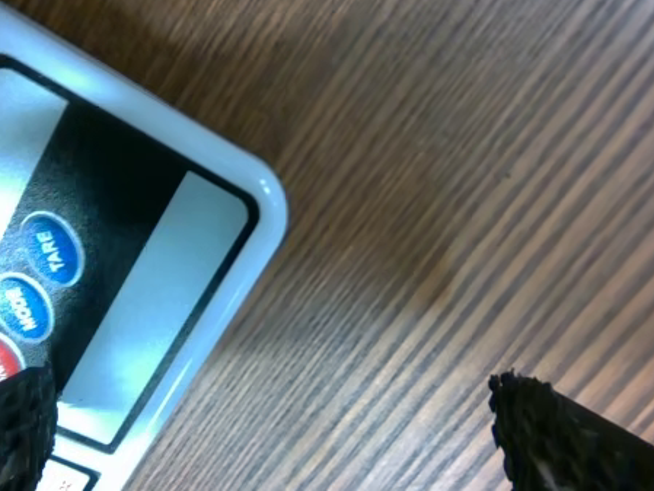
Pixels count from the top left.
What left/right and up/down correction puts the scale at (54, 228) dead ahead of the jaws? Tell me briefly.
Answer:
Adjust 43 millimeters to the left and 33 millimeters up.
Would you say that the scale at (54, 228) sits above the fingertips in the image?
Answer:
Yes.
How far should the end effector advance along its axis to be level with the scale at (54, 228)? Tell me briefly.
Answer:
10 millimeters forward.
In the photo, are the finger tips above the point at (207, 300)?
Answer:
No.
